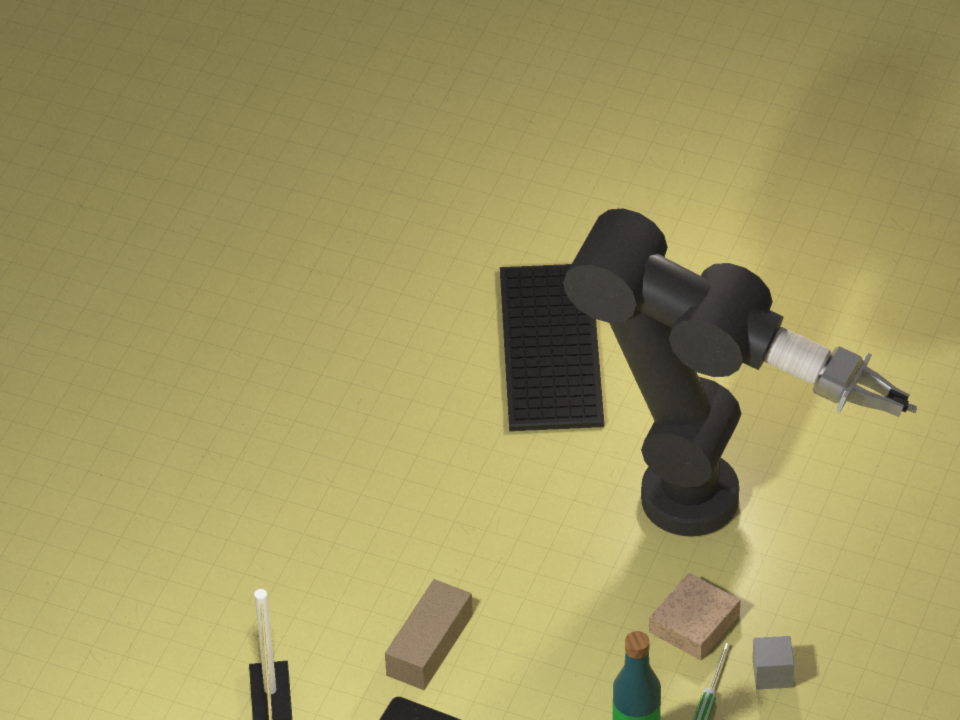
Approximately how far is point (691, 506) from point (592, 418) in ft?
0.723

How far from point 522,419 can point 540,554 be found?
0.229m

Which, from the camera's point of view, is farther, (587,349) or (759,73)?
(759,73)

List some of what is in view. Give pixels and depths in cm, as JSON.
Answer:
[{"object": "keyboard", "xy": [548, 353], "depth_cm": 559.5}]

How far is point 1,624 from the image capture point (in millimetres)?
5316

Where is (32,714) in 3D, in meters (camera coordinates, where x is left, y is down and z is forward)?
(0.577, 0.457, 5.215)

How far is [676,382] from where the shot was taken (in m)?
5.231

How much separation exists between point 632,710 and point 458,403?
0.682 meters

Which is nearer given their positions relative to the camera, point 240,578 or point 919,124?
point 240,578

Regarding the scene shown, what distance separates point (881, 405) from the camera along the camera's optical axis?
16.743 feet

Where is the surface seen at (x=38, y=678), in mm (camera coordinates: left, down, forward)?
(573, 414, 5254)

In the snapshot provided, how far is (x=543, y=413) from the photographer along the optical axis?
217.35 inches

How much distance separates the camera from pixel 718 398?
209.02 inches

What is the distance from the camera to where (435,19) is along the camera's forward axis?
608.3 centimetres

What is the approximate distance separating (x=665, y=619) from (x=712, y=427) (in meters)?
0.258

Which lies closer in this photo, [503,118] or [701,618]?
[701,618]

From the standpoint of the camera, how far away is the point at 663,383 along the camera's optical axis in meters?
5.227

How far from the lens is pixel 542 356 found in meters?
5.594
